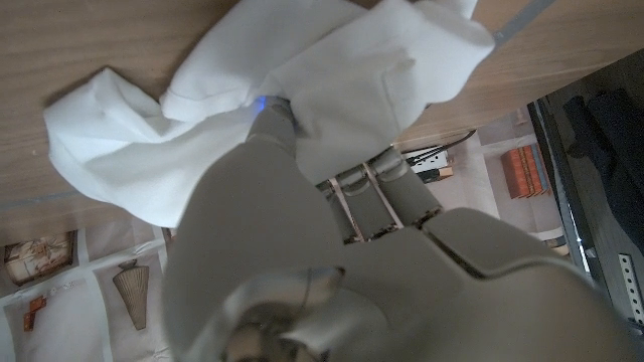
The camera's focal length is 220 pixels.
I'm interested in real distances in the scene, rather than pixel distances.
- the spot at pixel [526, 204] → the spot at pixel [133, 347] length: 0.897 metres
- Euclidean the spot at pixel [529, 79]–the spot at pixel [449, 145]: 0.236 metres
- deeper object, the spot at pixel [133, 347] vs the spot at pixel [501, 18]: the spot at pixel [133, 347]
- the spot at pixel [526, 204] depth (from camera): 0.500 metres
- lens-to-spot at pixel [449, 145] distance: 0.465 metres
